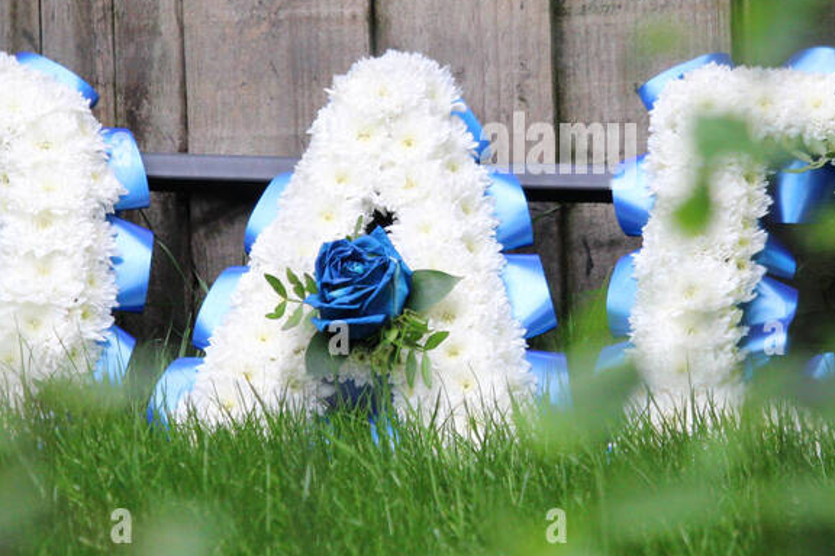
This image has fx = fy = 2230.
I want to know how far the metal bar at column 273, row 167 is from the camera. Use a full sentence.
The distance from the camera to the metal bar at column 273, row 167 is 1695 mm.

